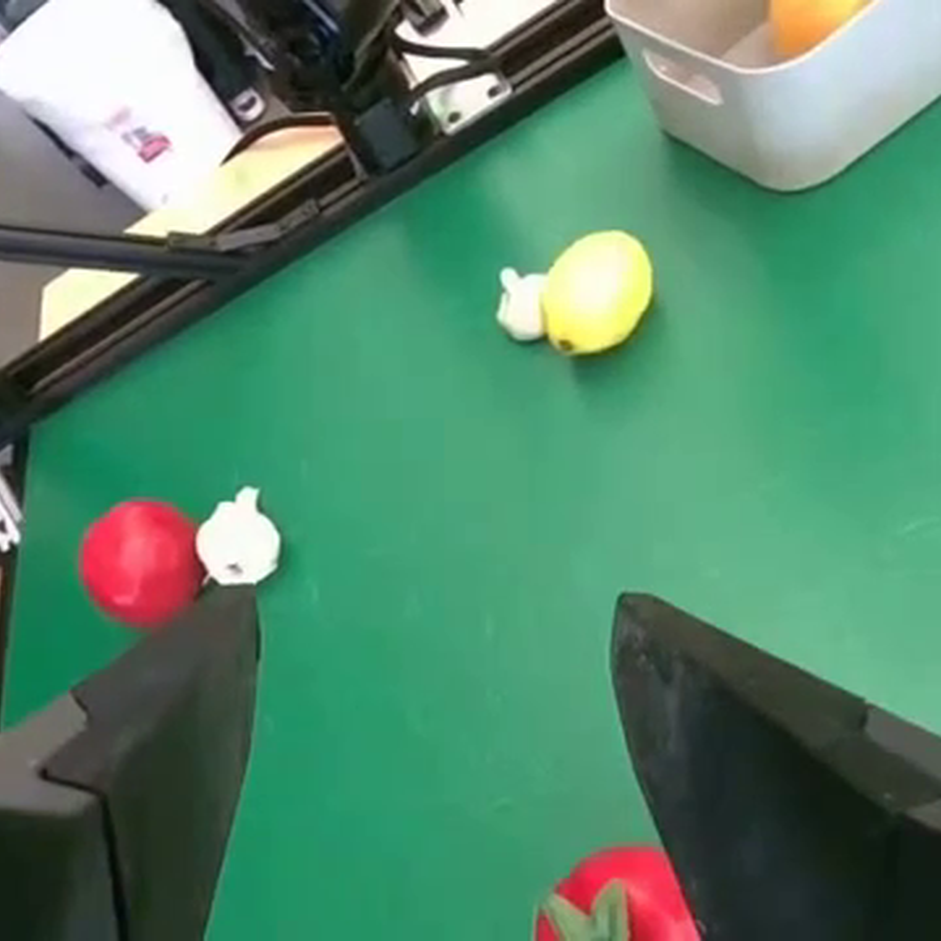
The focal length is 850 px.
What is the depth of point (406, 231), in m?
0.559
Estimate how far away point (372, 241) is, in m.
0.570
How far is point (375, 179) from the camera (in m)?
0.578
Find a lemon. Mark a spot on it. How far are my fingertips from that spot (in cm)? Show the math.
Where the fingertips would meet: pixel (445, 620), depth ≈ 10.9 cm
Lemon: pixel (597, 296), depth ≈ 40.1 cm
Forward = object depth - fingertip depth = 40.1 - 10.9 = 29.2 cm
Right of the fingertips ≈ 10.0 cm
Down from the fingertips ≈ -10.3 cm
Distance = √(forward² + right² + down²) = √(29.2² + 10.0² + (-10.3)²) = 32.5 cm
